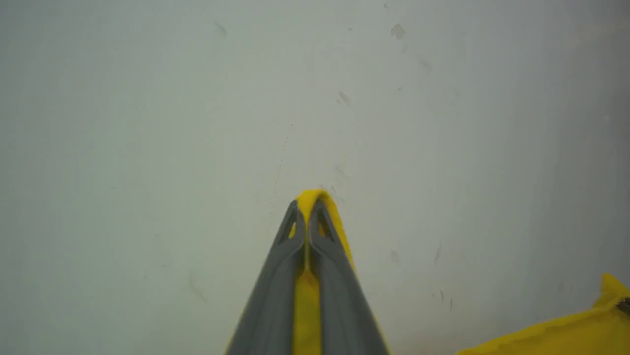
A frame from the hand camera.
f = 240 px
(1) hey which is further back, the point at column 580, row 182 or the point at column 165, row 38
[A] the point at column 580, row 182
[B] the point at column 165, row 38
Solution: A
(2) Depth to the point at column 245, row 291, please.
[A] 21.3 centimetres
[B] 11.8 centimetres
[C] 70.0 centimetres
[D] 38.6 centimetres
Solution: A
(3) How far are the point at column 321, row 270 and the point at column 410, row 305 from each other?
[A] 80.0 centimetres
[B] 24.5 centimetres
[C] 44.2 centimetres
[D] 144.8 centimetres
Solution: B
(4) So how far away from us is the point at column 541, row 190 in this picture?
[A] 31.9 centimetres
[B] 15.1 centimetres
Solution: A
